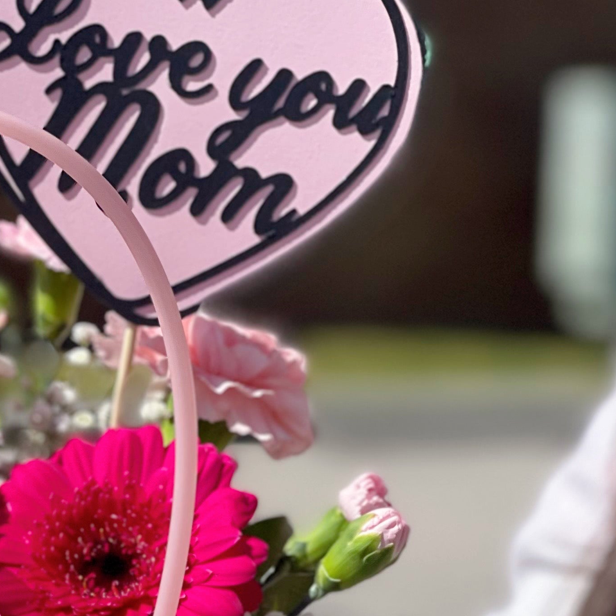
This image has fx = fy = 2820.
how far away is the light pink carnation seen at <226, 376> from the camera in this shot
In mm, please. Roughly is fine. Digits only.
829

Is the wooden heart topper nearer to the point the photo was taken from than the spot at pixel <600, 521>? (Y/N)
Y

Depth to the spot at pixel <253, 387>, please. In mm, please. Roughly is fine. Digits only.
834

Depth of the spot at pixel <361, 35> from the viewer, in mm? Roughly is fine. Digits only.
799

Estimate the camera's range to the spot at pixel <41, 414>. In mm, please. Roughly is fine. Digits only.
877

How far is the light pink carnation seen at <226, 376> located from the spot at pixel <253, 387>, in mm? Roughly is fine. Digits only.
10

What's the length of the vector from the spot at pixel <41, 414> to the wooden heart topper seen at <179, 88>, in mm? Roughly is fine. Digits only.
115

Say how far the spot at pixel <361, 35> is from the spot at pixel <600, 521>. In mm, please. Roughly is fine. Digits only.
265

